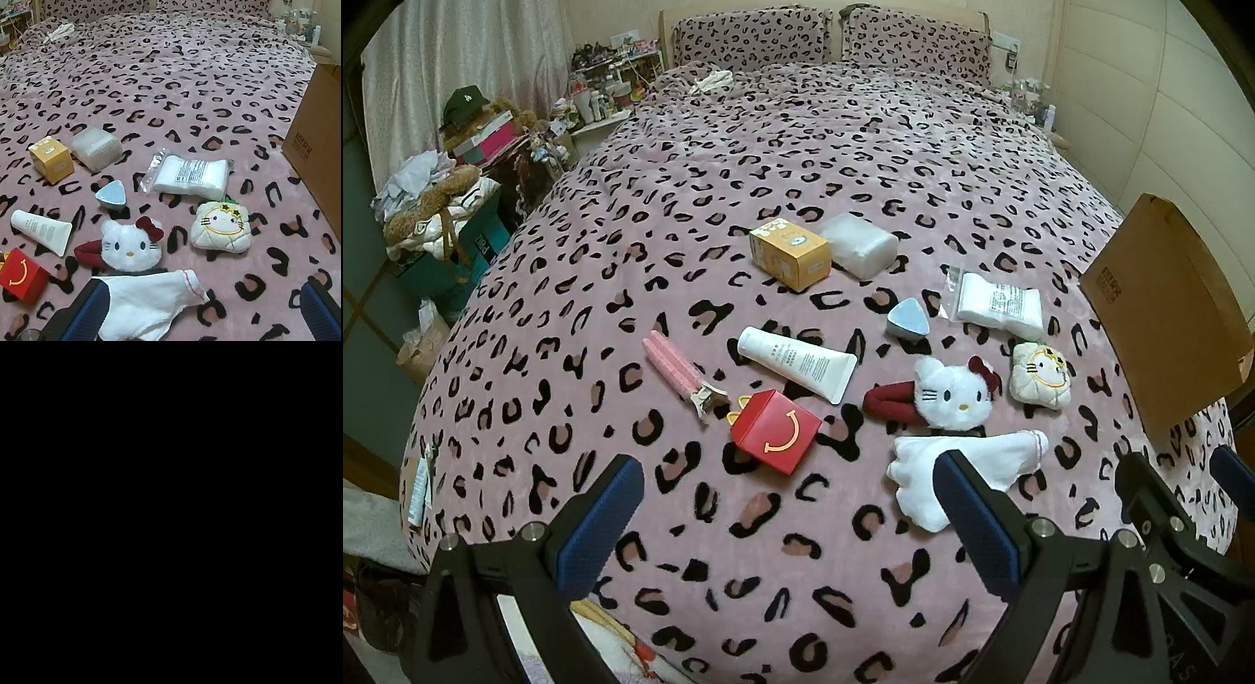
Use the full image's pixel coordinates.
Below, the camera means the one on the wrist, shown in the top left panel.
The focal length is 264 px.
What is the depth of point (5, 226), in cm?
32.1
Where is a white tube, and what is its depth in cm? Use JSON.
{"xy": [41, 230], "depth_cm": 30.1}
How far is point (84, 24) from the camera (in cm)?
115.7
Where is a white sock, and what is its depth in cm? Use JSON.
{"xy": [146, 307], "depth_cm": 24.7}
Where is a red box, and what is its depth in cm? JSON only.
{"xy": [22, 281], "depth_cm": 24.4}
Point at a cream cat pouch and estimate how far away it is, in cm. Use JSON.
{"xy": [221, 233], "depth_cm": 30.8}
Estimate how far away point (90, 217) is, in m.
0.34
